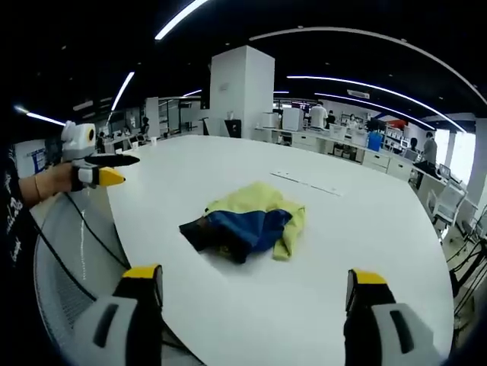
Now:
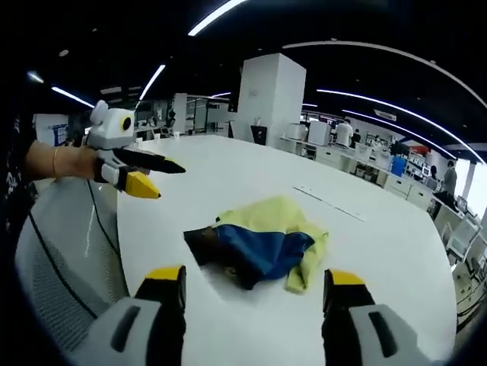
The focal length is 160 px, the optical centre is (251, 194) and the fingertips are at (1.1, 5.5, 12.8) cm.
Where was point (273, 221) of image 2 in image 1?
[254, 203]
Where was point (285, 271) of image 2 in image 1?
[271, 243]
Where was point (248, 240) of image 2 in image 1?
[235, 221]
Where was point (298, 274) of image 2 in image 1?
[282, 245]
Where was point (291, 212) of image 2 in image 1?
[268, 193]
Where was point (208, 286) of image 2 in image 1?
[208, 266]
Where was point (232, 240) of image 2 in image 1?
[222, 221]
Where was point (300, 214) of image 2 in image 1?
[277, 194]
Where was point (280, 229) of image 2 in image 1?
[260, 209]
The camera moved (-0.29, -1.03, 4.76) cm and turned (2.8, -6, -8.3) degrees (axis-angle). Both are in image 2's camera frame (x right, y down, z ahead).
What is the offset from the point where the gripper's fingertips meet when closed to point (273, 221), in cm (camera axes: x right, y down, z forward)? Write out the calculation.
Match in image 1: (254, 203)
Lens distortion: small
Without the rotation = (254, 203) rotated by (-2.8, 6, 8.3) degrees = (269, 213)
Shift in y = 213 - 221 = -8 px, too small to triangulate
Depth ≈ 25.8 cm
Right of the camera = (x - centre x) × depth / focal length = (273 - 251) × 25.8 / 160 = 3.5 cm
Down from the camera = (y - centre y) × depth / focal length = (221 - 194) × 25.8 / 160 = 4.4 cm
From the fingertips = (right, down, depth) - fingertips = (3.5, 4.4, 25.8) - (1.1, 5.5, 12.8) = (2.4, -1.1, 13.0) cm
If I closed now, would that point be between the fingertips? no
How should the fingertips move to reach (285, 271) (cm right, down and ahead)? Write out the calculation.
Match in image 1: (271, 243)
Lens distortion: too large to triangulate
Depth ≈ 23.0 cm
Right of the camera ≈ 5.4 cm
Down from the camera ≈ 12.2 cm
From the fingertips = (right, down, depth) - fingertips = (5.4, 12.2, 23.0) - (1.1, 5.5, 12.8) = (4.3, 6.7, 10.2) cm
If I closed now, would that point be between the fingertips? no
